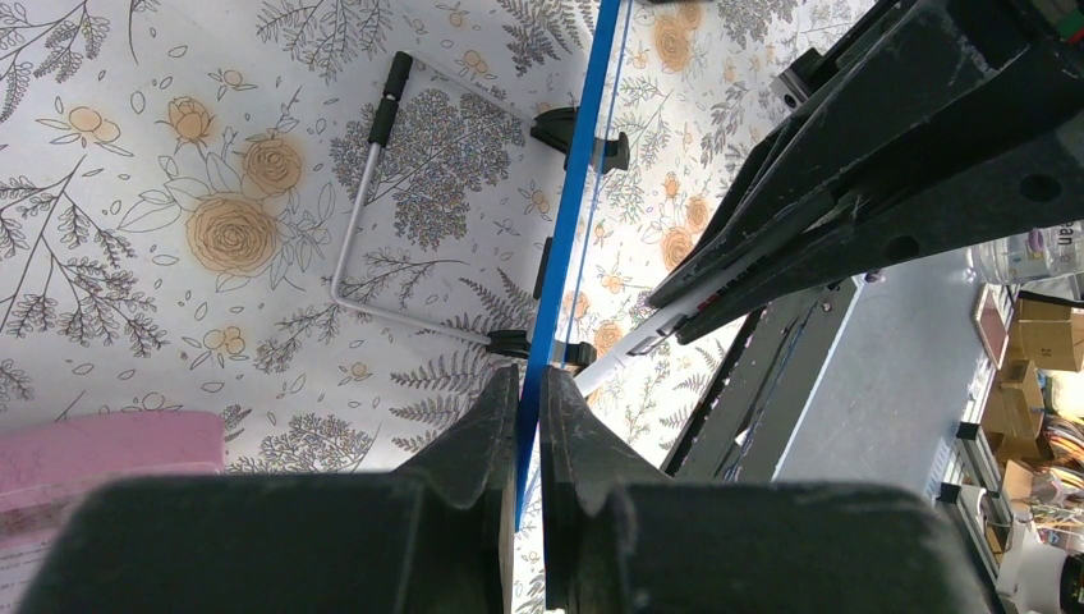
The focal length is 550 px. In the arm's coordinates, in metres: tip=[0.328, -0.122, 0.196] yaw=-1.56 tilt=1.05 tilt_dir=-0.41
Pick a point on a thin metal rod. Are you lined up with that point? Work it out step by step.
Thin metal rod: pixel (340, 299)
Spot straight below the gripper: (346, 358)
Gap right in the image ≈ -0.005 m
Gap up in the image ≈ 0.032 m
Image right, in the arm's axes = (cos(yaw), sin(yaw)) = (cos(-1.56), sin(-1.56)) = (0.011, -1.000)
Image up, in the arm's axes = (-sin(yaw), cos(yaw)) = (1.000, 0.011)
Move = gap right × image right + gap up × image up = -0.005 × (0.011, -1.000) + 0.032 × (1.000, 0.011) = (0.032, 0.005) m
Goal = tip + move = (0.328, -0.122) + (0.032, 0.005) = (0.360, -0.117) m
Distance to move = √(0.032² + 0.005²) = 0.032 m
Lined up (within 0.02 m)? 0.032 ≥ 0.02, so no
